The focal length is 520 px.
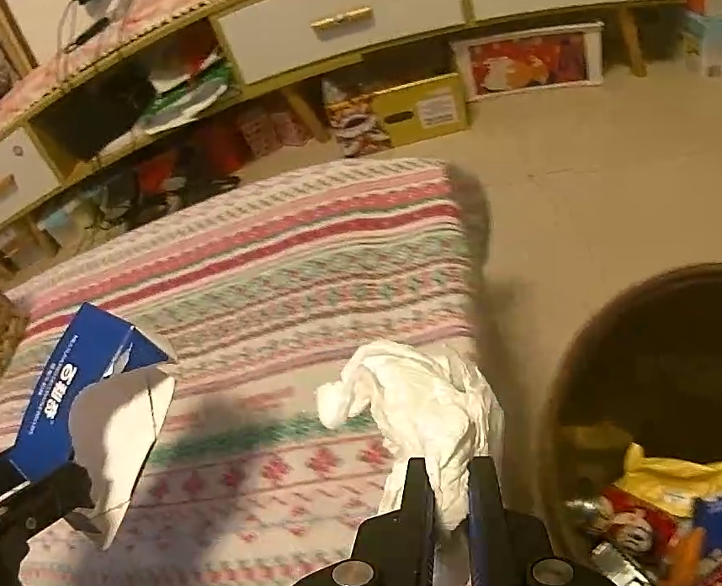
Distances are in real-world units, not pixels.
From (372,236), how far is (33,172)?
45.18 inches

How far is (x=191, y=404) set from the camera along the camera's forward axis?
12.70 inches

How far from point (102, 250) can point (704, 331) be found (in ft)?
1.86

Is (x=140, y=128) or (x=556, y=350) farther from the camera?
(x=140, y=128)

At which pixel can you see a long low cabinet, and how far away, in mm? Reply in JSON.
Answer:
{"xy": [363, 11], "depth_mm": 904}

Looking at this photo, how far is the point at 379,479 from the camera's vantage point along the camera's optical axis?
0.818ft

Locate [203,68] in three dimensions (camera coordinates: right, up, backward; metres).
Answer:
(-0.351, 0.479, -1.004)

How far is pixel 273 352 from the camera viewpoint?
1.073ft

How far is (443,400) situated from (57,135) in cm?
132.1

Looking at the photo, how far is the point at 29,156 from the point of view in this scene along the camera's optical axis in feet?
3.50

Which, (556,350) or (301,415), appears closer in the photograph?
(301,415)

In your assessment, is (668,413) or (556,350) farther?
(556,350)

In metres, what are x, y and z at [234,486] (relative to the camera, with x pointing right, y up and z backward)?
(-0.074, -0.105, -0.271)

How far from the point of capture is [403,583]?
0.241 ft

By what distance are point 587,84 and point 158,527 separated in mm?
1155

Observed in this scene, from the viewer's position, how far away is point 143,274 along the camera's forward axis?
0.45 meters

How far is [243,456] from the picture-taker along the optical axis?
28.2 cm

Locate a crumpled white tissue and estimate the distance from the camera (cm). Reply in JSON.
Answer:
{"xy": [430, 397], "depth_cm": 14.0}

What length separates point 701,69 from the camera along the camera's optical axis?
92.3 cm
